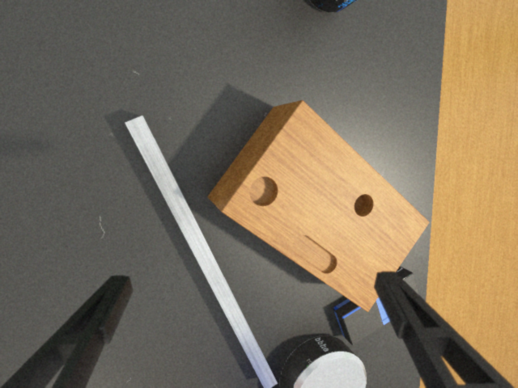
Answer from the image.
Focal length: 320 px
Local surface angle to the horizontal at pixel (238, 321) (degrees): 0
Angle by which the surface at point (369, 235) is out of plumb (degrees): 90
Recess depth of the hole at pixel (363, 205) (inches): 0.6
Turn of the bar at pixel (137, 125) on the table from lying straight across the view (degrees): 67
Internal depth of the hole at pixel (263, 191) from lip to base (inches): 0.4
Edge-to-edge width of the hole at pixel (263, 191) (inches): 0.9
